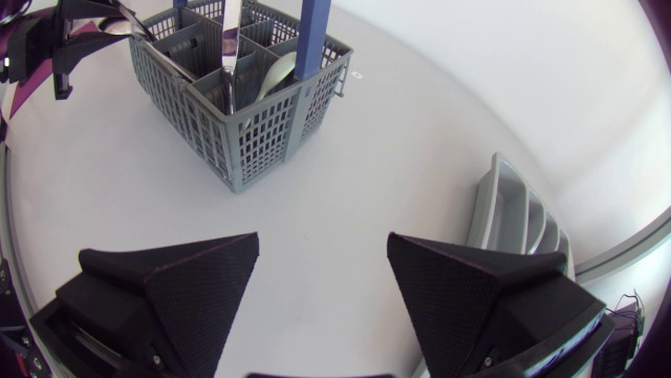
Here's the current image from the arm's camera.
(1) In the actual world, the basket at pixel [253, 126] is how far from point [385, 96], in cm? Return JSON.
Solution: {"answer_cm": 28.4}
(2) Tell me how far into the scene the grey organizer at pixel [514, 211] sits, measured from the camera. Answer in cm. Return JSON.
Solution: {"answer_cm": 28.7}
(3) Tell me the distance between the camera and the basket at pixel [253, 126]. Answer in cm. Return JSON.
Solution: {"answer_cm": 15.9}
